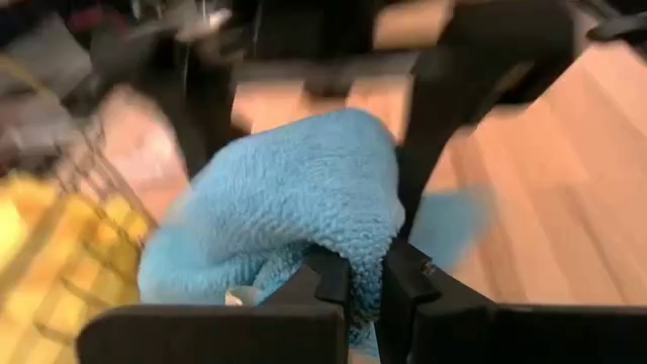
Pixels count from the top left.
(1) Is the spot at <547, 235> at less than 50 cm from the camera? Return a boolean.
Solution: true
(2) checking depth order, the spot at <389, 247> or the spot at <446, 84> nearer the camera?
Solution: spot at <389, 247>
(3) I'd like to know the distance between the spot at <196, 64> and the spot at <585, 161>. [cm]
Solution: 29.6
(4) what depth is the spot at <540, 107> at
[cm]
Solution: 31.3
